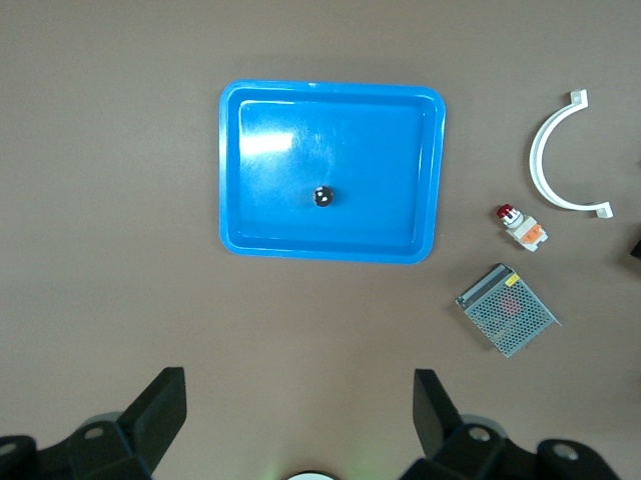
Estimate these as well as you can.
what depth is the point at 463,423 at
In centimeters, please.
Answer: 11.6 centimeters
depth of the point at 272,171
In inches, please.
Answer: 24.3 inches
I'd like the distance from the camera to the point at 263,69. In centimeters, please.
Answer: 58.8 centimeters
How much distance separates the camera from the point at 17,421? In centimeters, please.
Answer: 72.5 centimeters
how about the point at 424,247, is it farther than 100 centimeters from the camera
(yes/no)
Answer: No
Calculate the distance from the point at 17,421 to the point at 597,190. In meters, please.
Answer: 1.095 meters
